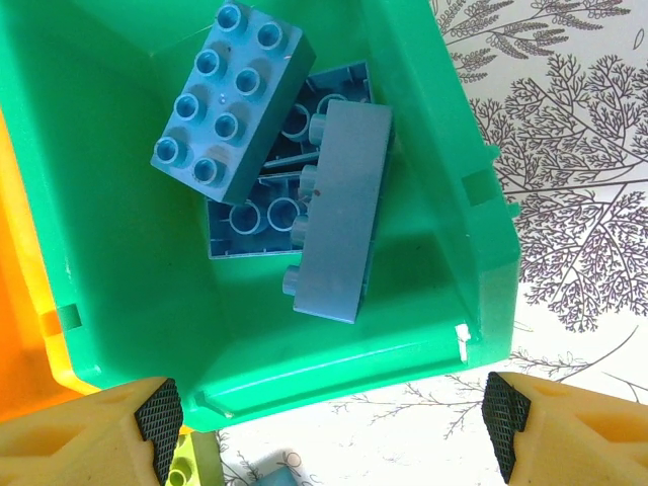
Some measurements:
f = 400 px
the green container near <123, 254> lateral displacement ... 0.067 meters to the left
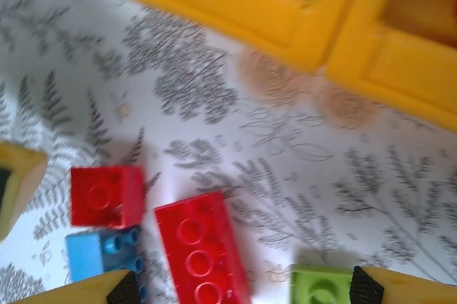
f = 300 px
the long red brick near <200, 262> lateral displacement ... 0.021 meters to the left
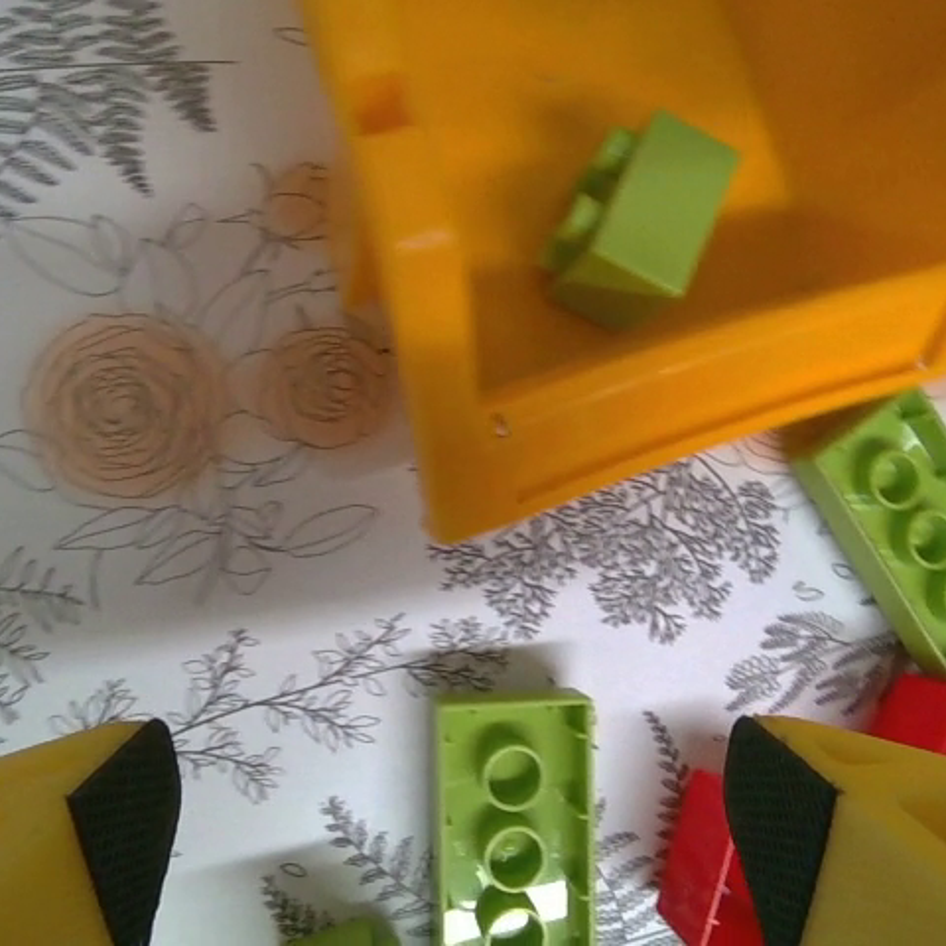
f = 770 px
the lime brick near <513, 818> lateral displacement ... 0.014 meters to the right
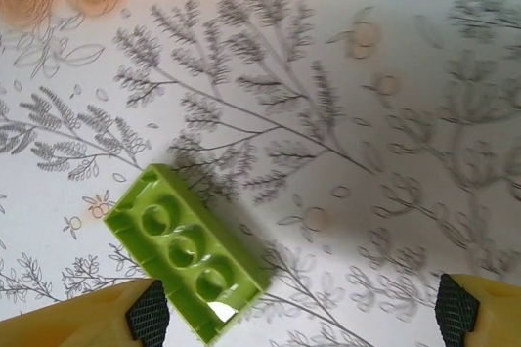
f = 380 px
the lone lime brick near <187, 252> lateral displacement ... 0.043 meters to the left
